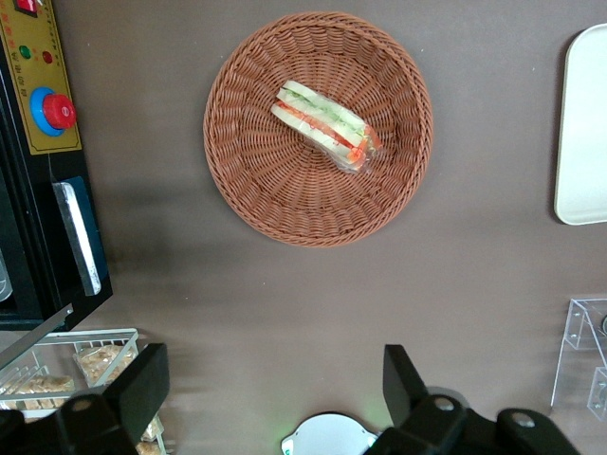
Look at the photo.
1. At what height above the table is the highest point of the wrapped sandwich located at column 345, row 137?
Approximately 13.0 cm.
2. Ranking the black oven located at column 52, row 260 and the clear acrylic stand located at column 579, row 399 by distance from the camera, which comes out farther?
The clear acrylic stand.
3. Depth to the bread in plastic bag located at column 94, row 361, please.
Approximately 61.9 cm.
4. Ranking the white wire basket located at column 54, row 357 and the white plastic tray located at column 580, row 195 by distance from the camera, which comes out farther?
The white wire basket.
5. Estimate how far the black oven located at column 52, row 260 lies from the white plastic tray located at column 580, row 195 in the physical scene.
Approximately 72.6 cm.
